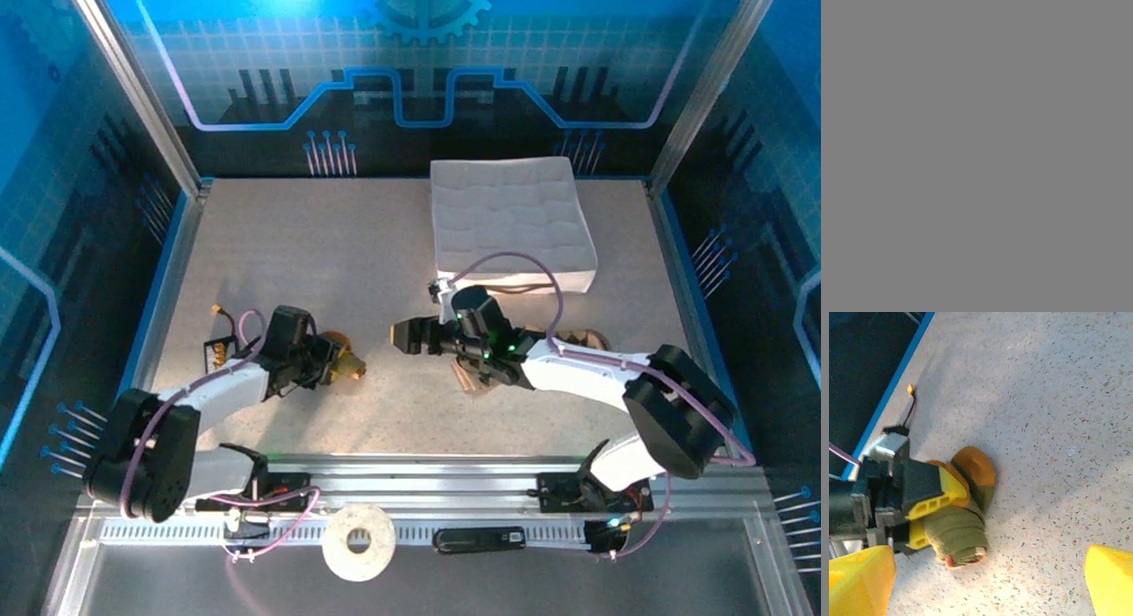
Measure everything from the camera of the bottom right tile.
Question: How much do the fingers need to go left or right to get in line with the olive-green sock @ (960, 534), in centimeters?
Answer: Left: 2.4 centimeters.

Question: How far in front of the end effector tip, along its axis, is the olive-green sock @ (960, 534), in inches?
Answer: 4.0 inches.

